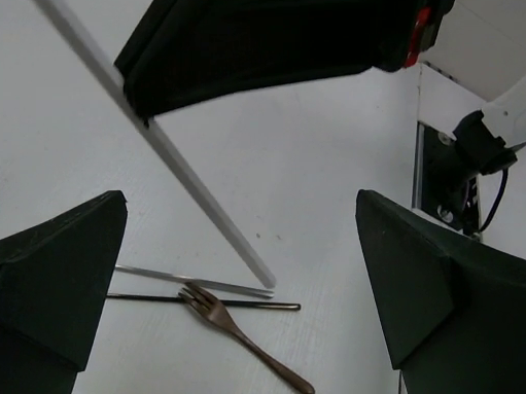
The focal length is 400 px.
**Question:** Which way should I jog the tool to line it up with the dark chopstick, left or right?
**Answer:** Right.

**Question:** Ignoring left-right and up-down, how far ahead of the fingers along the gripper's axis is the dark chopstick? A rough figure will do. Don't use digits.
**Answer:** Six centimetres.

